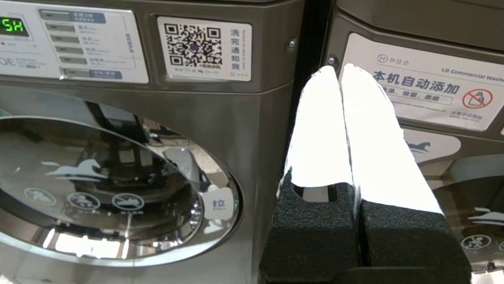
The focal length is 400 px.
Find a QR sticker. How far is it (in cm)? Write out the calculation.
Pixel: (206, 46)
Opposite edges: (162, 48), (251, 48)
Apparent span = 251 − 162 = 89 px
True span ≈ 10.0 cm
Distance from the camera = focal length × true span ÷ apparent span = 400 × 10.0 ÷ 89 = 44.9 cm
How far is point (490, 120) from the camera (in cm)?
48.5
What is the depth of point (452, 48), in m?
0.411
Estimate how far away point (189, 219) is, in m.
0.758
